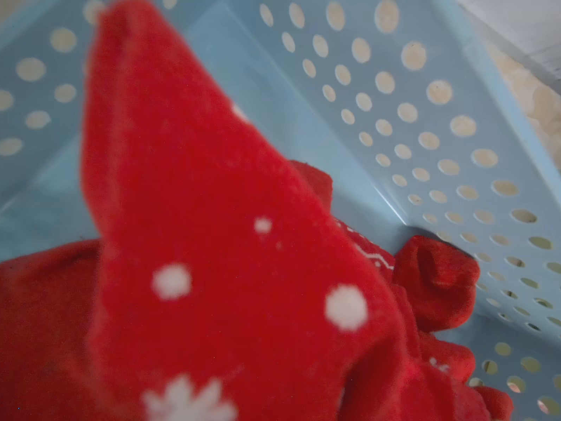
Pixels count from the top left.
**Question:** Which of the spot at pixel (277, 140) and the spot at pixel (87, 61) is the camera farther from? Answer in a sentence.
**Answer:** My answer is the spot at pixel (277, 140).

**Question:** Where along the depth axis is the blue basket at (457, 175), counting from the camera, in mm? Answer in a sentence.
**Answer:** The camera is 96 millimetres from the blue basket at (457, 175).

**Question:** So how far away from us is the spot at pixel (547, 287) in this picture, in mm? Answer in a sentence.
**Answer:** It's about 101 millimetres away.

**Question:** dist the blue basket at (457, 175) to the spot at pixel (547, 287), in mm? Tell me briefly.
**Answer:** roughly 68 millimetres

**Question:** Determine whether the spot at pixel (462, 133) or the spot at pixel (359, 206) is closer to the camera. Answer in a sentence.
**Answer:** The spot at pixel (462, 133) sits closer.

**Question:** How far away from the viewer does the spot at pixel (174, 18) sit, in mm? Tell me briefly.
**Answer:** 115 millimetres or so.

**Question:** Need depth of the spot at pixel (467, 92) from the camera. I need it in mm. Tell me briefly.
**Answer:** About 74 millimetres.

